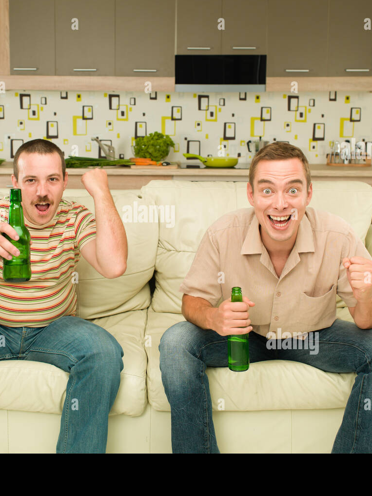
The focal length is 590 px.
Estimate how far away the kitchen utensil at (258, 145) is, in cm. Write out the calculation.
Edges: (249, 152), (266, 140)
Physical size ~ 16.2 cm
Size in pixels = sqrt((266 - 249)**2 + (152 - 140)**2) = 21 px
Depth = focal length * physical size / size in pixels = 590 * 16.2 / 21 = 455.1 cm
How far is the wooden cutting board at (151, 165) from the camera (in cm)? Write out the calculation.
Edges: (130, 165), (177, 165)
Physical size ~ 33.0 cm
Size in pixels = 177 - 130 = 47 px
Depth = focal length * physical size / size in pixels = 590 * 33.0 / 47 = 414.3 cm
